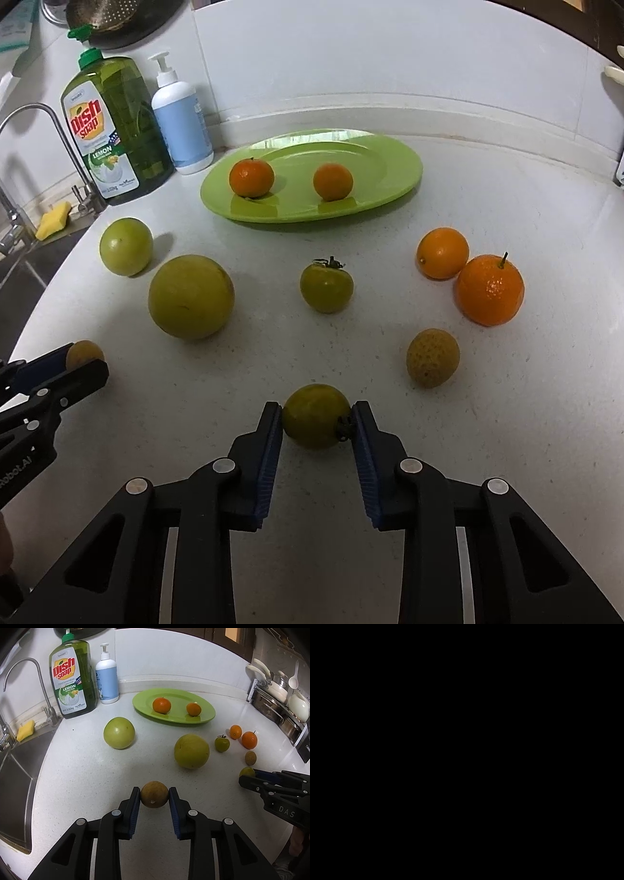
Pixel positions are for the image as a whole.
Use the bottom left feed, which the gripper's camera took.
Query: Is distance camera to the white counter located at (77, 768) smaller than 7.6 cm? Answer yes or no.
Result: No.
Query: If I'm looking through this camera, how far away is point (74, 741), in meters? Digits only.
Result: 0.205
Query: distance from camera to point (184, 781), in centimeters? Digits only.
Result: 15.8
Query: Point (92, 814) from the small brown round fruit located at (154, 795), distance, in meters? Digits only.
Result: 0.085
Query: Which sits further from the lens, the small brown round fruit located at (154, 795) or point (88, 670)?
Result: point (88, 670)
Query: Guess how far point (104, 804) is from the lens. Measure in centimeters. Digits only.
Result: 13.0
